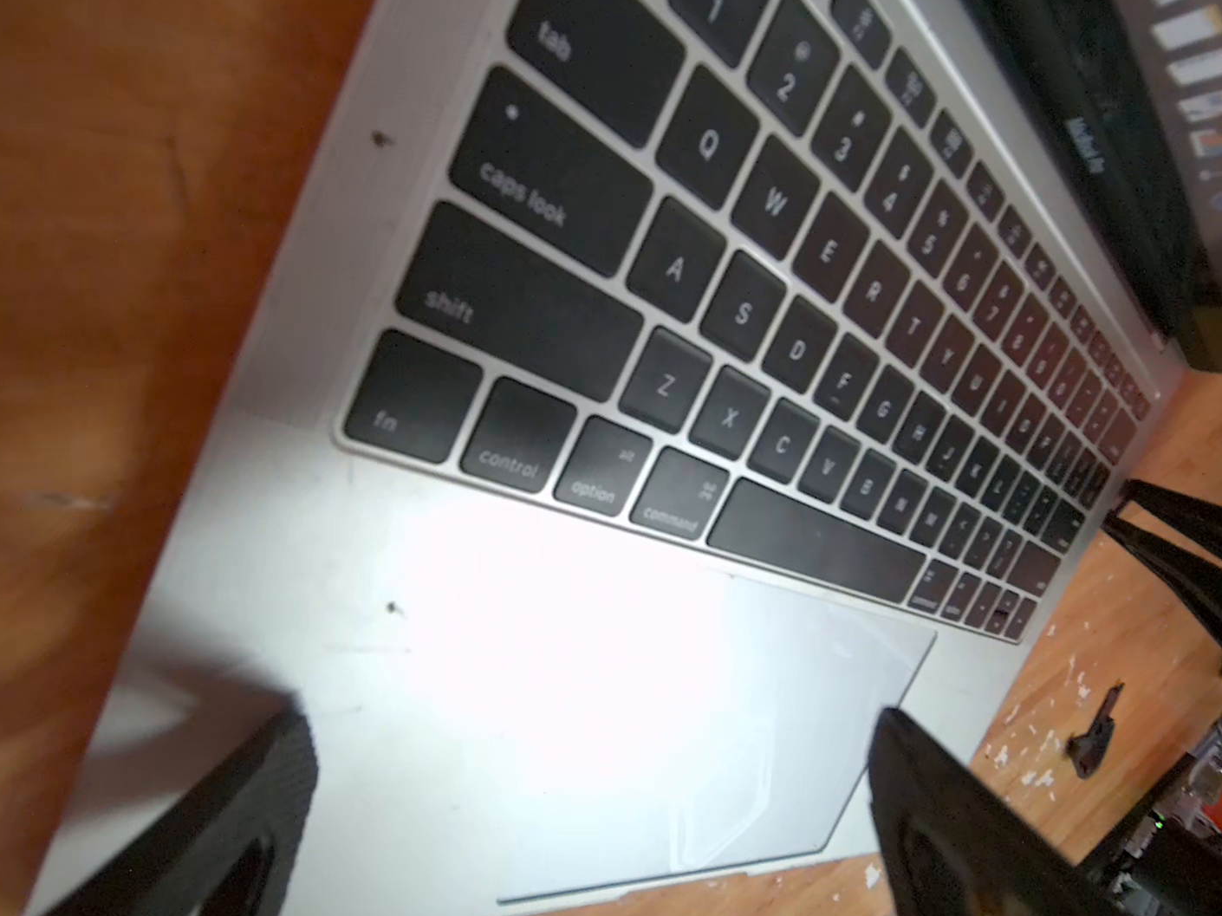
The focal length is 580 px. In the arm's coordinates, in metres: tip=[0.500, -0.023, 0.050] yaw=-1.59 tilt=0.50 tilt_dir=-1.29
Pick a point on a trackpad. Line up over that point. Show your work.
Trackpad: at (701, 764)
Where the gripper would land: (524, 644)
Gap right in the image ≈ 0.050 m
Gap up in the image ≈ -0.058 m
Image right, in the arm's axes = (cos(yaw), sin(yaw)) = (cos(-1.59), sin(-1.59)) = (-0.019, -1.000)
Image up, in the arm's axes = (-sin(yaw), cos(yaw)) = (1.000, -0.019)
Move = gap right × image right + gap up × image up = 0.050 × (-0.019, -1.000) + (-0.058) × (1.000, -0.019) = (-0.059, -0.049) m
Target = tip + move = (0.500, -0.023) + (-0.059, -0.049) = (0.441, -0.072) m
Distance to move = √((-0.059)² + (-0.049)²) = 0.077 m
Lined up to begin with (within 0.02 m)? 0.077 ≥ 0.02, so no
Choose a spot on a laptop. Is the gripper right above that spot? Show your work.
Laptop: at (788, 226)
Where the gripper would land: (524, 644)
Gap right in the image ≈ 0.056 m
Gap up in the image ≈ 0.073 m
Image right, in the arm's axes = (cos(yaw), sin(yaw)) = (cos(-1.59), sin(-1.59)) = (-0.019, -1.000)
Image up, in the arm's axes = (-sin(yaw), cos(yaw)) = (1.000, -0.019)
Move = gap right × image right + gap up × image up = 0.056 × (-0.019, -1.000) + 0.073 × (1.000, -0.019) = (0.072, -0.057) m
Target = tip + move = (0.500, -0.023) + (0.072, -0.057) = (0.572, -0.080) m
Distance to move = √(0.072² + (-0.057)²) = 0.092 m
Lined up (within 0.02 m)? 0.092 ≥ 0.02, so no
